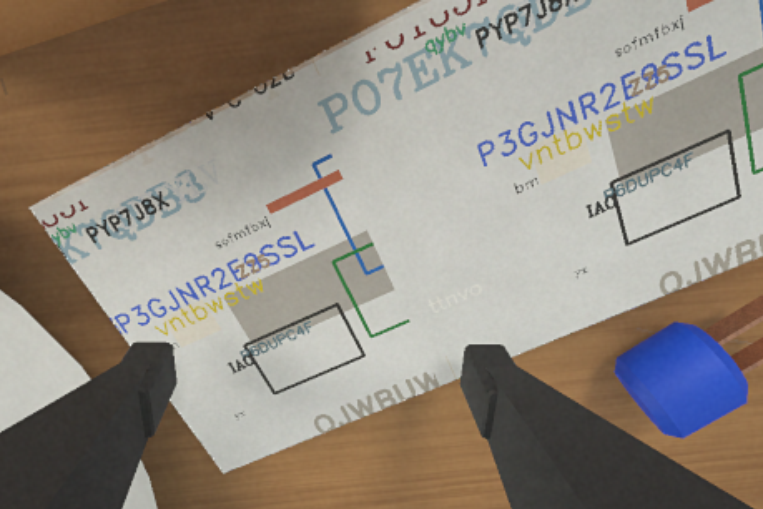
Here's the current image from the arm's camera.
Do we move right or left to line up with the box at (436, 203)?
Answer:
Right.
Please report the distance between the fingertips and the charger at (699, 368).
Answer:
9.8 cm.
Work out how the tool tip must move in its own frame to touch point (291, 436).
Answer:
Left 0.8 cm, down 3.0 cm and forward 1.3 cm.
